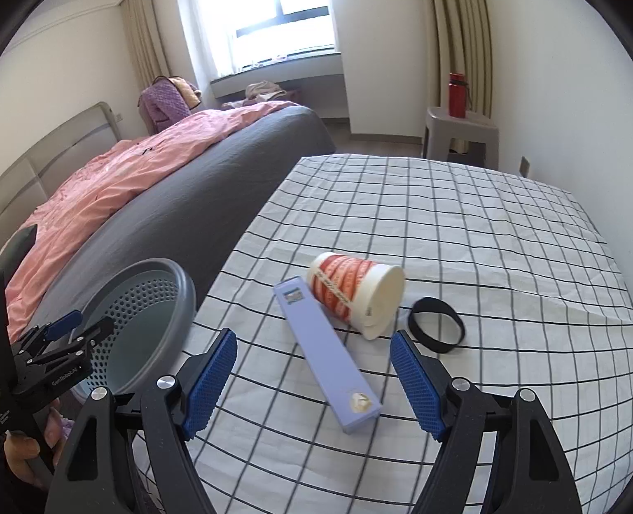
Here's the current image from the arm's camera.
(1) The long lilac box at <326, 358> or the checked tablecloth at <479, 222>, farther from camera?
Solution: the checked tablecloth
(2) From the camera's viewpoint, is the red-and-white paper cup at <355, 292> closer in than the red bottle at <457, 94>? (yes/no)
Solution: yes
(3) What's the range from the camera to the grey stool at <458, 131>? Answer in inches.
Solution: ~29 in
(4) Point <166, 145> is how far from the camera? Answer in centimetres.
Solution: ~65 cm
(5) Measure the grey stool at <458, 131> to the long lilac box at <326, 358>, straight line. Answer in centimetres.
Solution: ~91 cm
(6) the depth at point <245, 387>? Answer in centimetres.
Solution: ~21 cm
